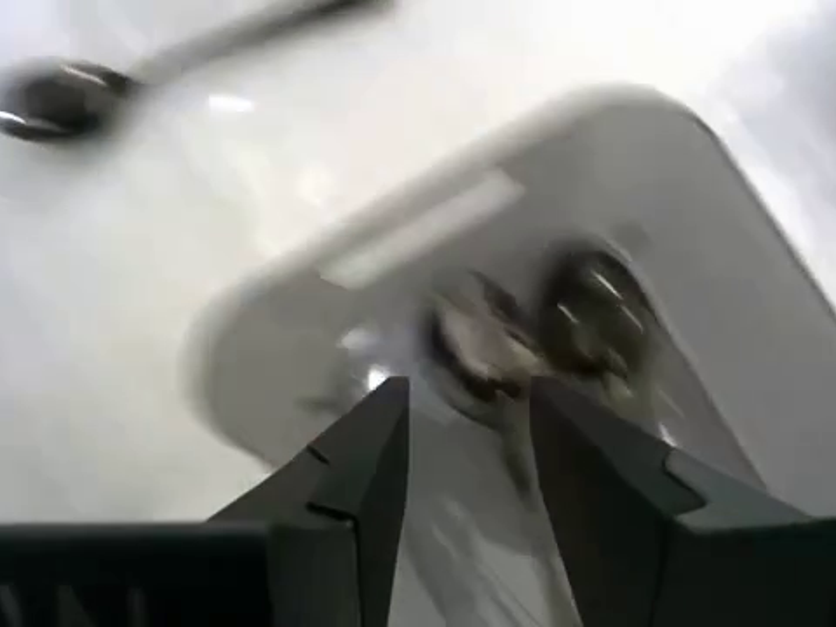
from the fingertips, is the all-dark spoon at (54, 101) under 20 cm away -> no
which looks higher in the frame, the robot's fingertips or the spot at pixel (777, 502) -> the robot's fingertips
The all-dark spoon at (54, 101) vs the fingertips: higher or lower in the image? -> higher
